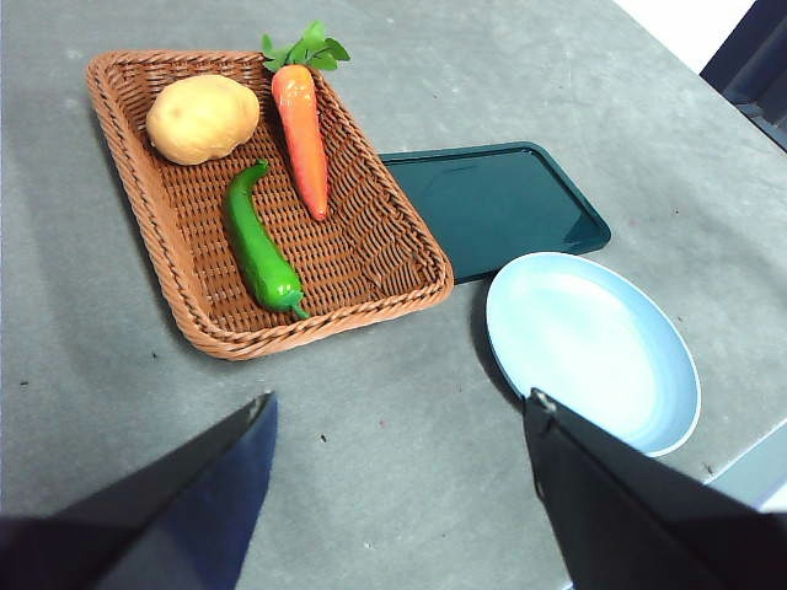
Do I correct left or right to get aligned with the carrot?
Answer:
left
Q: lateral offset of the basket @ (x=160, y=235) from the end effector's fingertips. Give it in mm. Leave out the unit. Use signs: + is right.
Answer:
-152
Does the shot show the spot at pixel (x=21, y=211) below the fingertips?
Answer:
no
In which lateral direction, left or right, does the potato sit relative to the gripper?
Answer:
left
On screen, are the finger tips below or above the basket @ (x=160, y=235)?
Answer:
below
